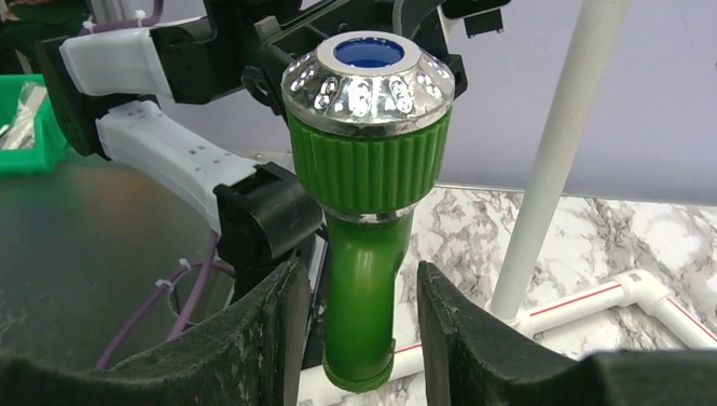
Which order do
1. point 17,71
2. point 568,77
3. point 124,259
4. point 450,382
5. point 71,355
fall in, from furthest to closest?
point 17,71 > point 124,259 > point 71,355 > point 568,77 > point 450,382

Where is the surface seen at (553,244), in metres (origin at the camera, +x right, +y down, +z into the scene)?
(0.243, 0.052, 0.571)

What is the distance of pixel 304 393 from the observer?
37.0 centimetres

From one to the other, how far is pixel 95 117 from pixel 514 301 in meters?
0.449

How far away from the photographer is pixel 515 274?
0.379 metres

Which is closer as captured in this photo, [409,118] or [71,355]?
[409,118]

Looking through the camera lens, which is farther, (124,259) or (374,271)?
(124,259)

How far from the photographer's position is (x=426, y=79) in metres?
0.096

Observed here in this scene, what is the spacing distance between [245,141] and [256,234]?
36.5cm

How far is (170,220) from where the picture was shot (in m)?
0.591

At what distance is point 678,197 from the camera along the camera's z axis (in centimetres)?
70.4

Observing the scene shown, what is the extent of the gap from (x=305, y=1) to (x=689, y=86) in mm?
521

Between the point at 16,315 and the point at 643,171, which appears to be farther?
the point at 643,171

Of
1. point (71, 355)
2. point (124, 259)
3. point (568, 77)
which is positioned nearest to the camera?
point (568, 77)

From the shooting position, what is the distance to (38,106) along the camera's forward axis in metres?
0.703

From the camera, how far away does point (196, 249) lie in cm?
54.9

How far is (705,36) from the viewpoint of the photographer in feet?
1.874

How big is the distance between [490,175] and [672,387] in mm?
710

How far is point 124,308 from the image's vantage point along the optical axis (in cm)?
47.7

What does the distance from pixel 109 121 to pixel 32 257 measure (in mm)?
191

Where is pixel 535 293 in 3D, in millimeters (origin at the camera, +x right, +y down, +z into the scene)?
(195, 99, 505)

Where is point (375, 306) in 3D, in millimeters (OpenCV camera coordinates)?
(5, 27, 120)

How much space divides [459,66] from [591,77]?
86mm
